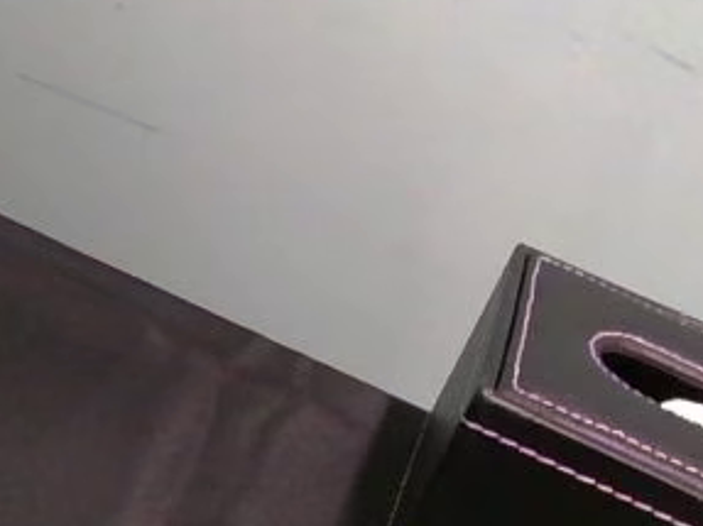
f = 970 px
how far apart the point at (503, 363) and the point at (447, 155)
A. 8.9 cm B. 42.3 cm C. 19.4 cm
B.
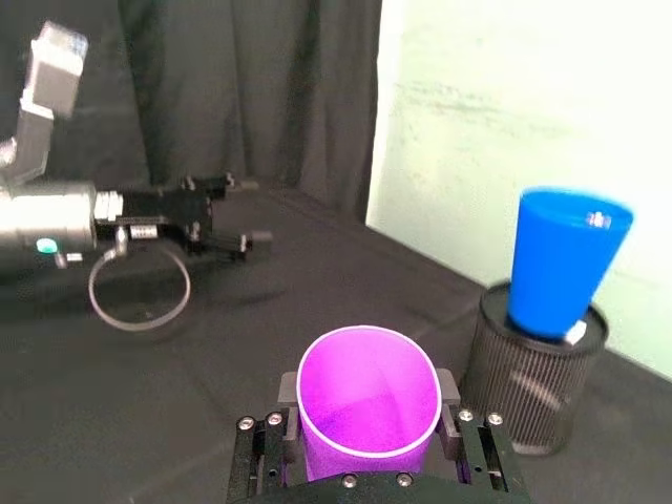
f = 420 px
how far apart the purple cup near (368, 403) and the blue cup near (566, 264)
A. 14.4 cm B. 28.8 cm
A.
